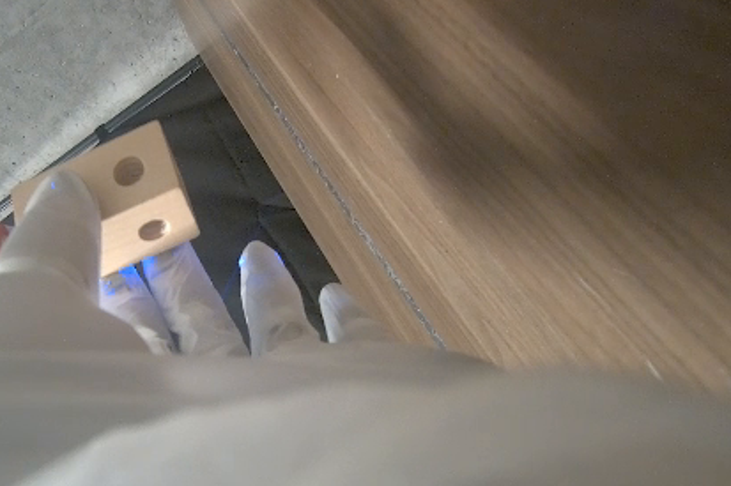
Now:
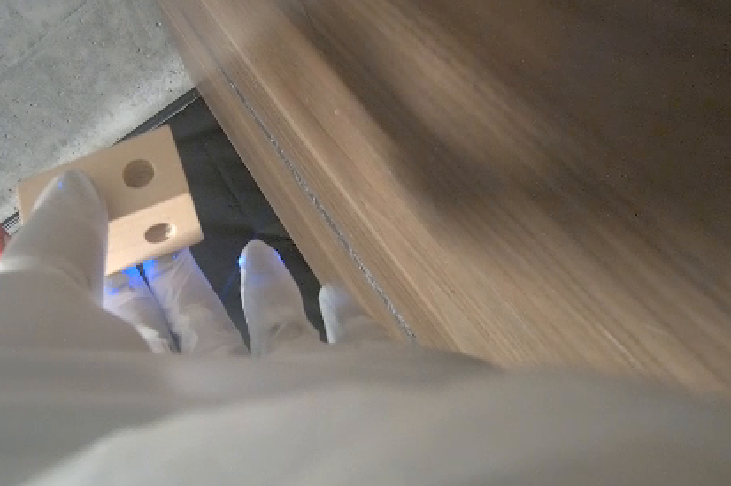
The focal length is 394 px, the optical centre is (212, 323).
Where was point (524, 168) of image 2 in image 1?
[507, 123]
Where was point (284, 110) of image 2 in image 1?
[286, 75]
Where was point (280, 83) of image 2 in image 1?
[283, 48]
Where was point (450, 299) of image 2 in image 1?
[444, 258]
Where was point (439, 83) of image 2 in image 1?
[431, 43]
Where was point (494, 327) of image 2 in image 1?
[483, 283]
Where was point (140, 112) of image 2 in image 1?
[143, 81]
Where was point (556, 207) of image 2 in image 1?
[535, 159]
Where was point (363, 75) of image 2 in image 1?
[362, 36]
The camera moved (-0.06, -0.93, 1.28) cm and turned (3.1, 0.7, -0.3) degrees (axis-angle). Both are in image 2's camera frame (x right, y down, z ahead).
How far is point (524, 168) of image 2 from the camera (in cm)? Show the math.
Same point in image 1: (507, 123)
Lens distortion: small, but non-square pixels can throw off triangulation
Depth ~ 12.6 cm
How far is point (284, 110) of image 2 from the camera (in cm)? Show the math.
Same point in image 1: (286, 75)
Lens distortion: small, but non-square pixels can throw off triangulation
Depth ~ 33.8 cm
